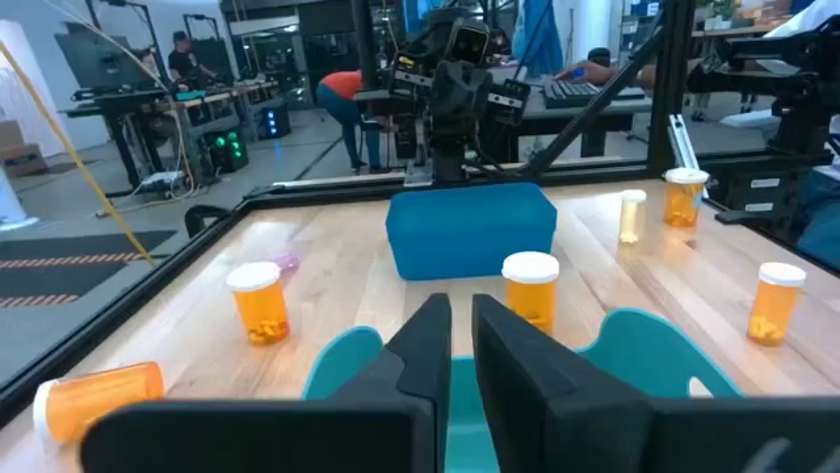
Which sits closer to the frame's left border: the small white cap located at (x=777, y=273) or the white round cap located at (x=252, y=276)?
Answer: The white round cap.
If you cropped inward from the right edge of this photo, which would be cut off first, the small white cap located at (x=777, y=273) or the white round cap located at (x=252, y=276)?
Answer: The small white cap.
